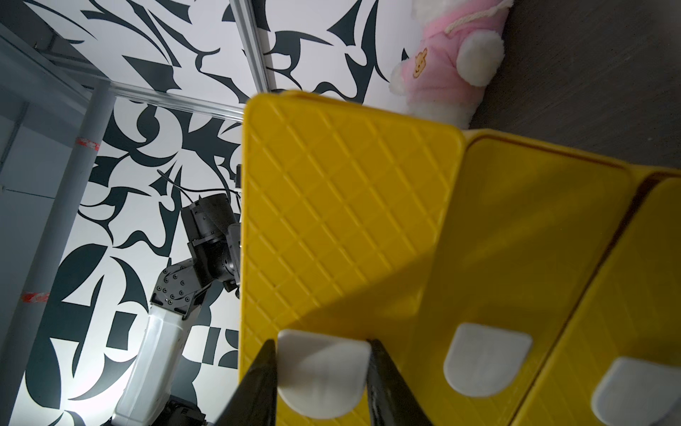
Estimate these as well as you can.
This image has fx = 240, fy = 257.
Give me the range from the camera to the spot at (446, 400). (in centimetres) 12.2 cm
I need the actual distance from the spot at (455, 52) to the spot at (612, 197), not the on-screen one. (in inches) 10.5 in
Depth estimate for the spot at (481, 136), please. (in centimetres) 8.1 cm
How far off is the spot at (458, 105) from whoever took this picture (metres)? 0.310 m
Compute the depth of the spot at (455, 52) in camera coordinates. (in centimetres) 28.5 cm
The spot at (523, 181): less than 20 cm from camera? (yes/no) yes
